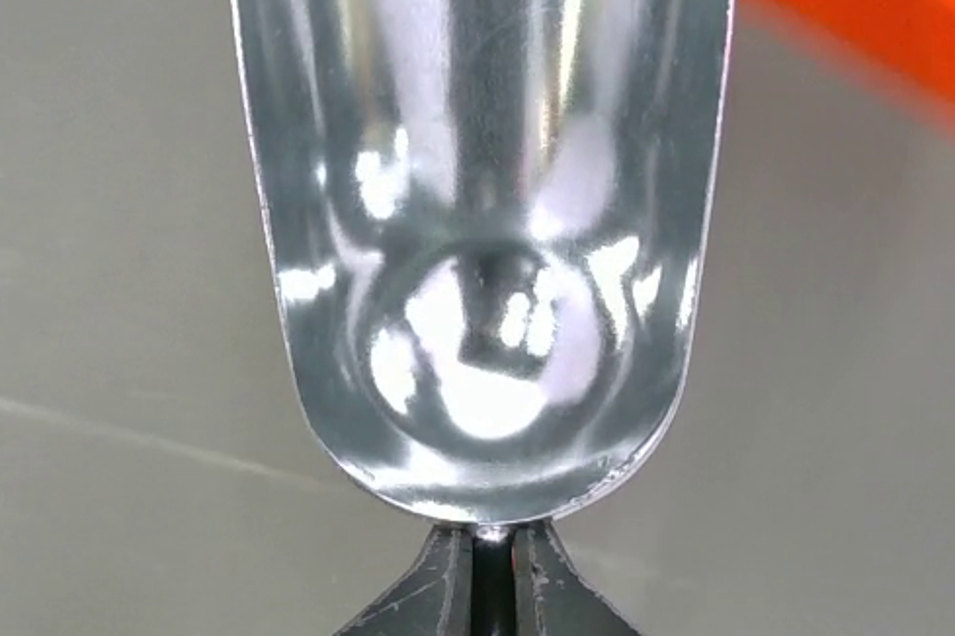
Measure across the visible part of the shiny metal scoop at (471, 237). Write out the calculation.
Real size ~ 6.4 cm
Endpoints: (268, 237), (704, 237)
Apparent size = 704 - 268 = 436 px
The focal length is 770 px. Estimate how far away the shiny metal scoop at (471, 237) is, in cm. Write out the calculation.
Distance from the camera = focal length * real size / apparent size = 770 * 6.4 / 436 = 11.3 cm
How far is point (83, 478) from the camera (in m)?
0.210
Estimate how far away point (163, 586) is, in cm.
21.7
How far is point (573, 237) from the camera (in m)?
0.112
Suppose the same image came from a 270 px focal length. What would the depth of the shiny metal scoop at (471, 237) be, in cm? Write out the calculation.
Distance from the camera = focal length * real size / apparent size = 270 * 6.4 / 436 = 4.0 cm
